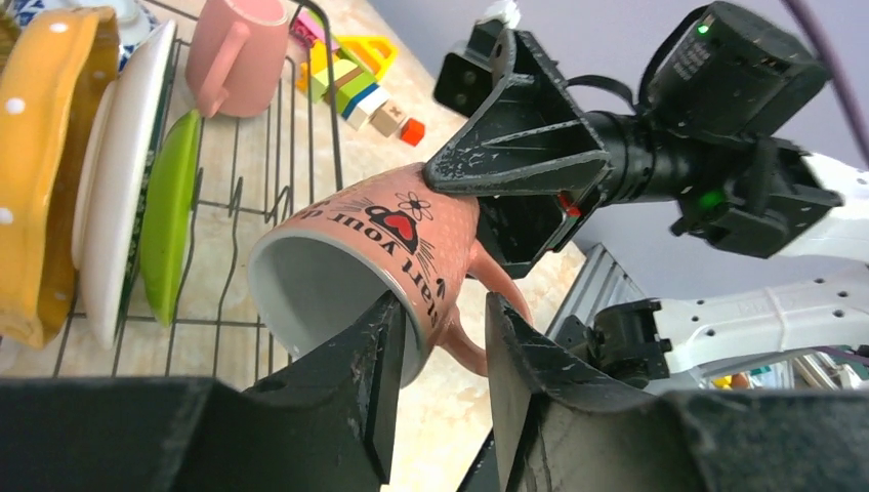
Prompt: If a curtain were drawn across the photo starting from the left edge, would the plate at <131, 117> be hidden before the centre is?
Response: yes

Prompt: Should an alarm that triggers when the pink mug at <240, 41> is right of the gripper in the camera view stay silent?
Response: yes

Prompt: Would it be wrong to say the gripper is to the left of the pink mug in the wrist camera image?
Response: yes

